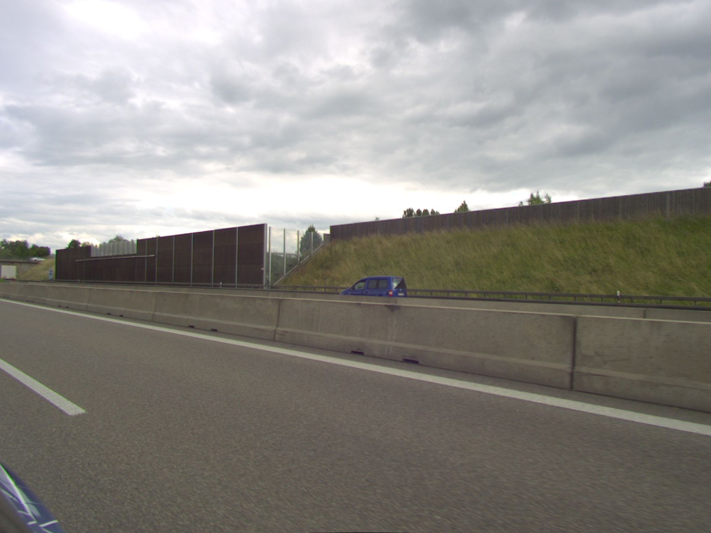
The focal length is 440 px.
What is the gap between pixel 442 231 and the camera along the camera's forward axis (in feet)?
143

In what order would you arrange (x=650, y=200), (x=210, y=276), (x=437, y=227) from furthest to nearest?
(x=210, y=276) → (x=437, y=227) → (x=650, y=200)

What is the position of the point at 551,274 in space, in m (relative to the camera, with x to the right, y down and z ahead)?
(13.53, 0.56, 30.36)

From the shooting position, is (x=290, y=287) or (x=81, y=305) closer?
(x=81, y=305)

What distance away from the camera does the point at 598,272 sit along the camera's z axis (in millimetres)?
29054

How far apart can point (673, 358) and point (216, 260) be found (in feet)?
165

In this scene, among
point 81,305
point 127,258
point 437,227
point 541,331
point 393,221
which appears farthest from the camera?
point 127,258

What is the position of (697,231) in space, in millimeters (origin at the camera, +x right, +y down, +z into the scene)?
(22378, -2241, 28607)

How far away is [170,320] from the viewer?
41.3 ft

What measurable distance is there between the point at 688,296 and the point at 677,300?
434cm

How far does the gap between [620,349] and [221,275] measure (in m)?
48.6

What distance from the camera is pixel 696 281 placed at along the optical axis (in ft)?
81.1

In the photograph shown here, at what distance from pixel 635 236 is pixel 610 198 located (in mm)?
4415

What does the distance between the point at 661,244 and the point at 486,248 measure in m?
12.7

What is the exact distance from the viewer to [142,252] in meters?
65.1

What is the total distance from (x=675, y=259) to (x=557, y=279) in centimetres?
684

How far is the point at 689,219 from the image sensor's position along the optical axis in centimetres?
2927

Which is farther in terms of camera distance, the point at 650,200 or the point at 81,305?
the point at 650,200

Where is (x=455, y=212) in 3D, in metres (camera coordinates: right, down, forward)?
(11.51, -6.05, 50.59)

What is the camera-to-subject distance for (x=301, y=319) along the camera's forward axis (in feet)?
29.5

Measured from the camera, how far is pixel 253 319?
10.0 metres

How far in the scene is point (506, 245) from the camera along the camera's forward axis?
1449 inches

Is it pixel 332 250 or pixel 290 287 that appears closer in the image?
pixel 290 287
